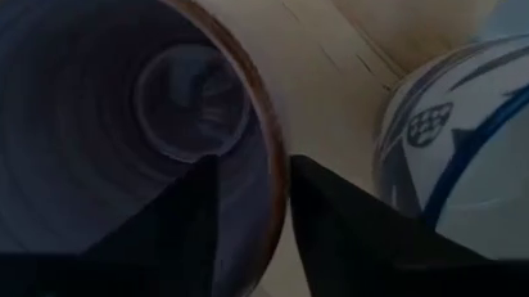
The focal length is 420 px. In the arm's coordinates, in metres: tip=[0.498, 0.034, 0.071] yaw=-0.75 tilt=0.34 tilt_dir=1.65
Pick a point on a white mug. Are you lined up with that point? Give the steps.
White mug: pixel (505, 149)
Going straight down, the gripper lands at: (291, 129)
Error right in the image ~ 0.084 m
Error up in the image ~ -0.005 m
Image right, in the arm's axes = (cos(yaw), sin(yaw)) = (cos(-0.75), sin(-0.75)) = (0.732, -0.682)
Image up, in the arm's axes = (-sin(yaw), cos(yaw)) = (0.682, 0.732)
Move = error right * image right + error up * image up = 0.084 * (0.732, -0.682) + (-0.005) * (0.682, 0.732) = (0.058, -0.061) m
New position = tip + move = (0.498, 0.034) + (0.058, -0.061) = (0.556, -0.027) m
Length of the move = sqrt(0.058**2 + (-0.061)**2) = 0.084 m
Lined up (within 0.02 m)? 0.084 >= 0.02, so no
